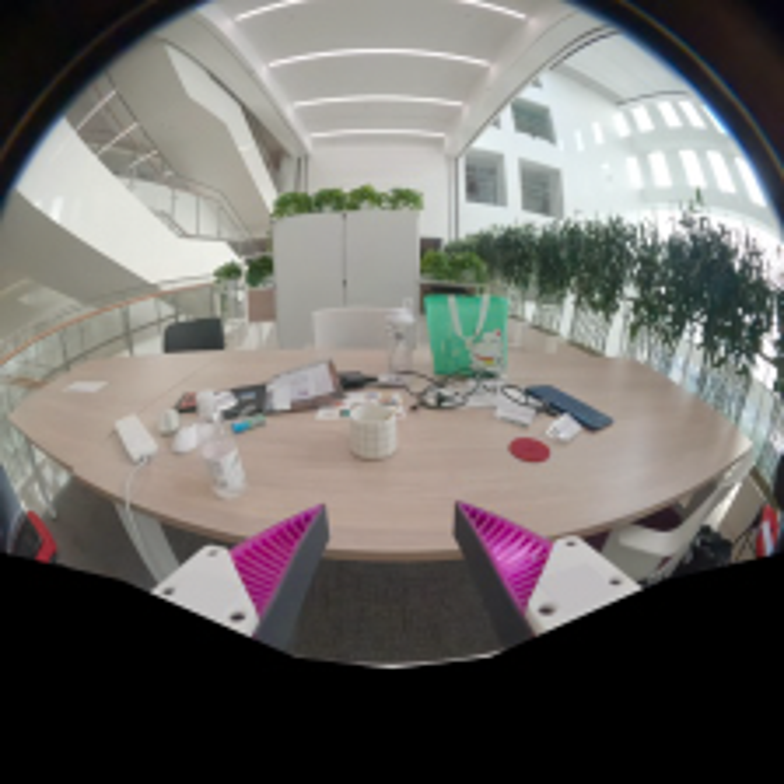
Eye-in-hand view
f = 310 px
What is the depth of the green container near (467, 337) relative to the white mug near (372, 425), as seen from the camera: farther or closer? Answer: farther
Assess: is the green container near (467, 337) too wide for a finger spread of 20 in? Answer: No.
